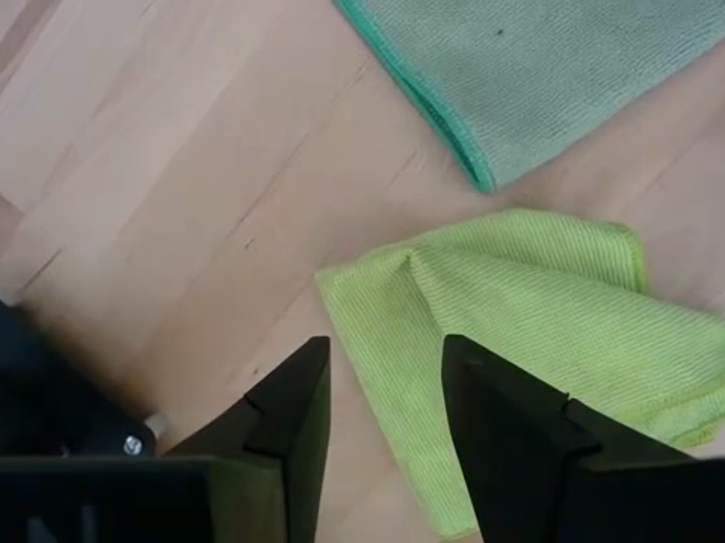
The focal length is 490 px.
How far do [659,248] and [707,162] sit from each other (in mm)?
44

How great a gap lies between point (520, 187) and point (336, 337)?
0.115 metres

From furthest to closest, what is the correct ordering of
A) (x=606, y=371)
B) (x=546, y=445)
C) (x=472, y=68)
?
(x=472, y=68) → (x=606, y=371) → (x=546, y=445)

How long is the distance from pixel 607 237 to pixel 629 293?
2.6 centimetres

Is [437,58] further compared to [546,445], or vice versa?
[437,58]

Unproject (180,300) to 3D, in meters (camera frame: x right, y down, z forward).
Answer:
(-0.095, 0.015, 0.250)

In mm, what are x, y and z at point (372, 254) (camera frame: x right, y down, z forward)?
(4, -8, 228)

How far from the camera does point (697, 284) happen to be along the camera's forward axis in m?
0.236

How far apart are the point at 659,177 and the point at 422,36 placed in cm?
12.8

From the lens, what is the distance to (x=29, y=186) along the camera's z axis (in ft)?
0.815

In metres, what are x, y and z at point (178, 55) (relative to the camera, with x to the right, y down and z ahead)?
(-0.091, -0.108, 0.238)

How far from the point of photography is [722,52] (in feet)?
0.742

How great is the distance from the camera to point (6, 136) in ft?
0.808

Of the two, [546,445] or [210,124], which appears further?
[210,124]

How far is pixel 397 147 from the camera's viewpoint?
0.237 metres

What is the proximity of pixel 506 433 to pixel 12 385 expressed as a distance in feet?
0.842

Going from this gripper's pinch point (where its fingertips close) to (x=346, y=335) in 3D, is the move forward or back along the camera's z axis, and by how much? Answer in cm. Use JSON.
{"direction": "forward", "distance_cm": 11.8}

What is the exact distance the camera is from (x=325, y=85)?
236 mm

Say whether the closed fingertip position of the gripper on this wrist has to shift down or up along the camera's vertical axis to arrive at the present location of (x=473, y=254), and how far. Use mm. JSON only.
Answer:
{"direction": "up", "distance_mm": 28}

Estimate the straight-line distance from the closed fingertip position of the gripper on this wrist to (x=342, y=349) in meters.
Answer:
0.138

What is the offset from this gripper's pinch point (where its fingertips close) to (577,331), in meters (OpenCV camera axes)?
(0.086, 0.005, 0.100)

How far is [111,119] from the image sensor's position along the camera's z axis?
24.3 centimetres

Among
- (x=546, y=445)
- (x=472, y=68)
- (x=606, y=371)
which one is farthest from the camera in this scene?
(x=472, y=68)

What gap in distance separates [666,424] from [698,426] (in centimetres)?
1.7

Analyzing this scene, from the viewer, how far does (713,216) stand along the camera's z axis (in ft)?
0.763

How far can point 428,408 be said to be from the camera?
0.230 m

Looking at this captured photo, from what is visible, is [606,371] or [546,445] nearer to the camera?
[546,445]
